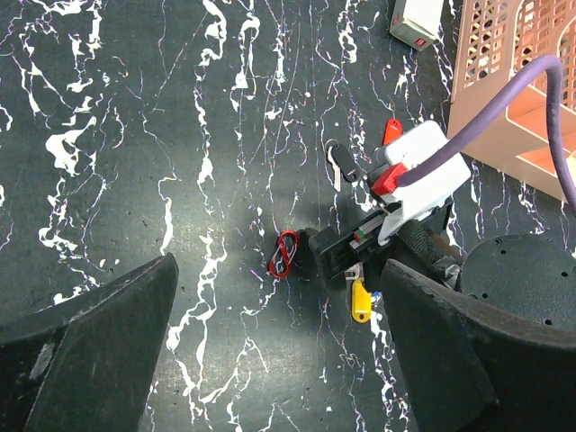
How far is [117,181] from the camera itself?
321mm

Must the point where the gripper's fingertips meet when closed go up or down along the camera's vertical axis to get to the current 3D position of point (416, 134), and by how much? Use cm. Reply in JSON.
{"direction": "up", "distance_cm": 7.0}

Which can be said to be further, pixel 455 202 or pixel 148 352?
pixel 455 202

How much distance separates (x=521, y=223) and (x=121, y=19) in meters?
0.578

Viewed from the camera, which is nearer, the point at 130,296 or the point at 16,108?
the point at 130,296

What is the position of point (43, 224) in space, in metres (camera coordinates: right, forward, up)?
(-0.201, 0.295, -0.005)

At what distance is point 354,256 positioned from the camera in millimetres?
281

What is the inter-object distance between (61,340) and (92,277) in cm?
26.1

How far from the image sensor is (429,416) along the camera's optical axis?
3.86 inches

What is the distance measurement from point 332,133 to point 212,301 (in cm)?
23.2

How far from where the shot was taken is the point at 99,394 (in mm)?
86

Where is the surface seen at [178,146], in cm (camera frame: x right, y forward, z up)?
(-10.1, 34.7, 7.1)

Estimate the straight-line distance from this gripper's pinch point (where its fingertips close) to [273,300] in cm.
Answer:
22.0

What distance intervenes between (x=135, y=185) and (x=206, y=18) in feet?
0.656

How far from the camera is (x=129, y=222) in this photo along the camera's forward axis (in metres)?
0.320

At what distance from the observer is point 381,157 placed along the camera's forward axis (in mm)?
219

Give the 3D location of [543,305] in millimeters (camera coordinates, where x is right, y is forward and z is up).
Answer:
(121, 161, -40)

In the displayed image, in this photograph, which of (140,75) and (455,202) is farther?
(455,202)

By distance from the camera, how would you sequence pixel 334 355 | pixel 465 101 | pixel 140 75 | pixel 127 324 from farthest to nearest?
1. pixel 465 101
2. pixel 334 355
3. pixel 140 75
4. pixel 127 324

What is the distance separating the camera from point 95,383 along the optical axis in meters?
0.085

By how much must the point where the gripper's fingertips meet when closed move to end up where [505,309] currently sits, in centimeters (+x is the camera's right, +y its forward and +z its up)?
(10.7, 1.5, -2.4)

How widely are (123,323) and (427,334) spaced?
0.282 feet

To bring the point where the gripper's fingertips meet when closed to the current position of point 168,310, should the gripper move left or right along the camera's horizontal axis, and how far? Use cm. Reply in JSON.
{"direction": "left", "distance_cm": 4.3}

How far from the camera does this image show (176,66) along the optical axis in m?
0.358

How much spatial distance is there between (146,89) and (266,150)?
0.134 meters

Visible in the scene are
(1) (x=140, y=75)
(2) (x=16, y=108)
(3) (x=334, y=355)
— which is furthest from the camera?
(3) (x=334, y=355)

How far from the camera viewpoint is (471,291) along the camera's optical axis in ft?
0.570
